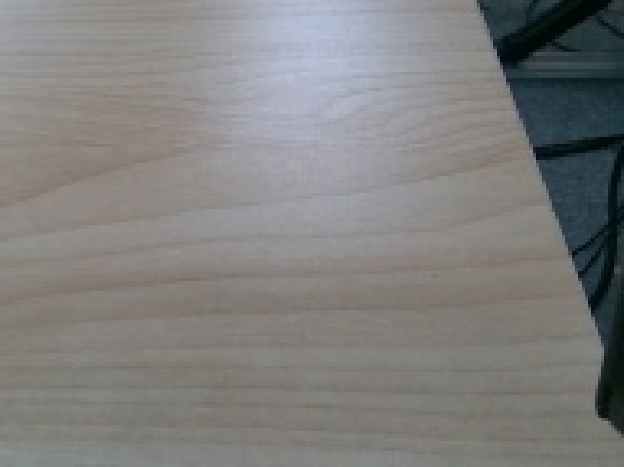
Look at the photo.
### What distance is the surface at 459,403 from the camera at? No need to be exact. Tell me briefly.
Close to 6 inches.

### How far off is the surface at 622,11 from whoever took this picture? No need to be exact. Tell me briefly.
Looks like 62 inches.

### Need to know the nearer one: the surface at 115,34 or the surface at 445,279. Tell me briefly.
That would be the surface at 445,279.

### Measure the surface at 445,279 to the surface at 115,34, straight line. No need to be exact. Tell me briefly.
It comes to 5 inches.

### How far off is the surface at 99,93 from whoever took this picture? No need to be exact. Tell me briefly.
Its depth is about 8 inches.

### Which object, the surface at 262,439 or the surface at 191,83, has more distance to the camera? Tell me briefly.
The surface at 191,83, by depth.

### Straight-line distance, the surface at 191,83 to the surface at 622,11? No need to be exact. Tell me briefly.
That's roughly 61 inches.

